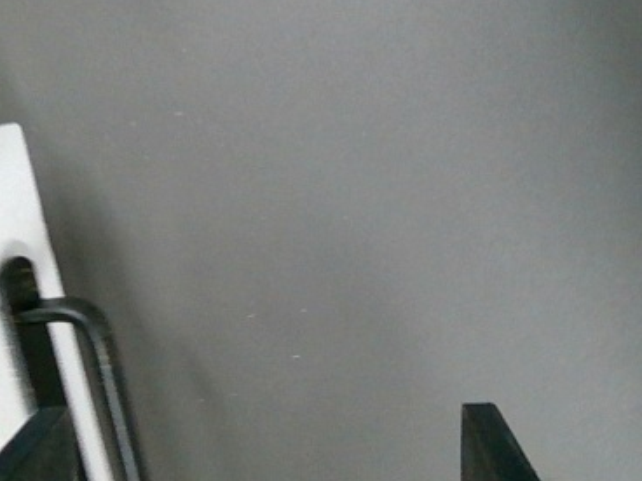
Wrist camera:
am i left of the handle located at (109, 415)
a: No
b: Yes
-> a: No
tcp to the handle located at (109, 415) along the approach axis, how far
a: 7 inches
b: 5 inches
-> b: 5 inches
